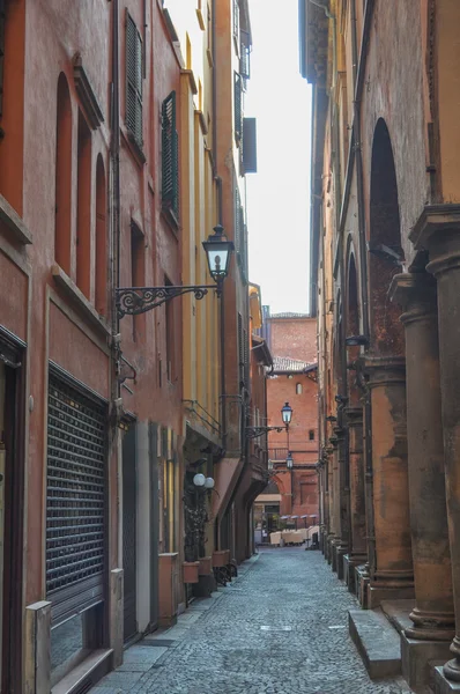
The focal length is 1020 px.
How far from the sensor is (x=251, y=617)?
17.2 metres

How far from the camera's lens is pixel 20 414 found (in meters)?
7.63

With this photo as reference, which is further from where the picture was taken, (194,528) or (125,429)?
(194,528)

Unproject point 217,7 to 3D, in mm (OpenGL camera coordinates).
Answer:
(-366, 10229, -30812)

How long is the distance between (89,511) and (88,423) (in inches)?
35.6

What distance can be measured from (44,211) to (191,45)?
15.6 m

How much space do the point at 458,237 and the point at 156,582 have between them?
29.0 ft

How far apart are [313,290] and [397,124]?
186ft

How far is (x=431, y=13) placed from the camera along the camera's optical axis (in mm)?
8148

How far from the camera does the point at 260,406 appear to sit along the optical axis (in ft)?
159

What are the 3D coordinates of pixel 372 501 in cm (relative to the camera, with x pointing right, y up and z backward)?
(209, -226, -1496)

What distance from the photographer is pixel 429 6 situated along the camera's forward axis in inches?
321

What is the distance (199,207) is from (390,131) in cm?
1076

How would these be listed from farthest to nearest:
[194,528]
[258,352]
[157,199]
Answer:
[258,352], [194,528], [157,199]

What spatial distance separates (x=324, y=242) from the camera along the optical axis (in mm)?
41781

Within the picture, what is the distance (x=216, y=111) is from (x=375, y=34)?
1564cm

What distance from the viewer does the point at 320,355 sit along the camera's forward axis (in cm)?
5200

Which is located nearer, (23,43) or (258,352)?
(23,43)

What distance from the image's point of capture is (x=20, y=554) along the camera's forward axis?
296 inches

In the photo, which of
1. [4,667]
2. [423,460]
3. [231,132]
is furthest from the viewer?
[231,132]

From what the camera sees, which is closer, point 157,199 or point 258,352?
point 157,199

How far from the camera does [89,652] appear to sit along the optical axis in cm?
1055

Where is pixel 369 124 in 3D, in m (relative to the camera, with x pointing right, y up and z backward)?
(1.99, 3.18, -14.59)
